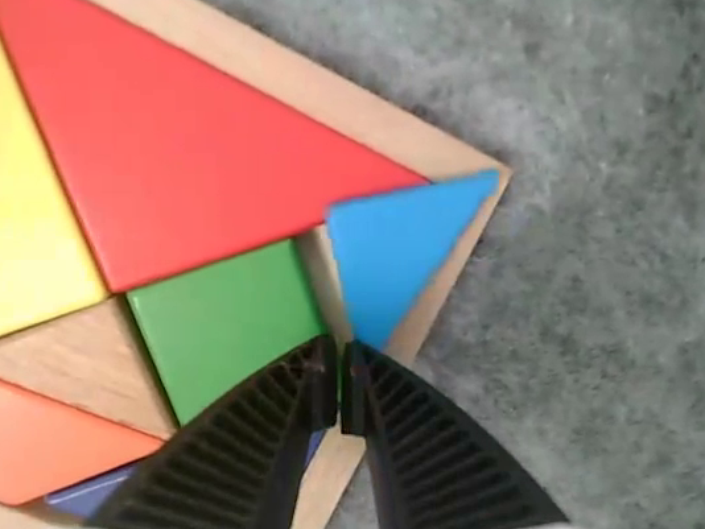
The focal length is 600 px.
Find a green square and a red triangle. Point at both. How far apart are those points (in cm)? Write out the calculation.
Green square: at (221, 319), depth ≈ 12.6 cm
Red triangle: at (189, 156), depth ≈ 12.0 cm
Gap across the image ≈ 3.4 cm
Depth gap = 12.6 - 12.0 = 0.6 cm
Total distance = sqrt(gap across the image^2 + depth gap^2) = sqrt(3.4^2 + 0.6^2) = 3.5 cm
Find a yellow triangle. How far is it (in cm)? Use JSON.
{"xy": [9, 235], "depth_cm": 11.9}
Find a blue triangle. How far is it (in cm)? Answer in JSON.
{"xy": [399, 247], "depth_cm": 12.6}
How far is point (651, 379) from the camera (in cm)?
14.5
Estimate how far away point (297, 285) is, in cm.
12.7
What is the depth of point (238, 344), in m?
0.128
